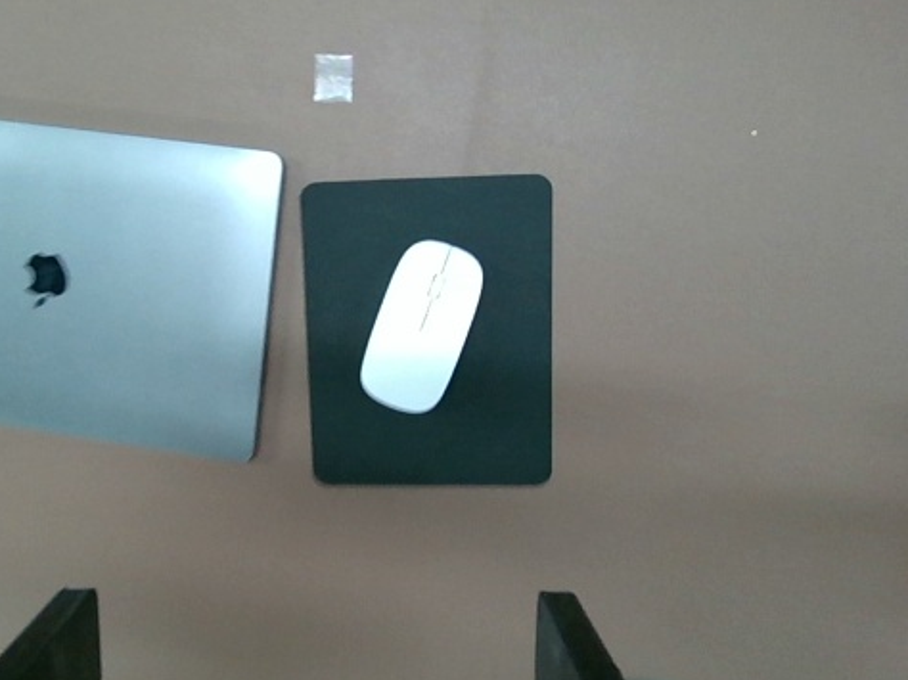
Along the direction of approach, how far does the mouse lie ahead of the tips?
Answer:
around 32.9 centimeters
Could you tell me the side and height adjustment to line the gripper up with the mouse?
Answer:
4.7 centimeters right, then 3.3 centimeters up
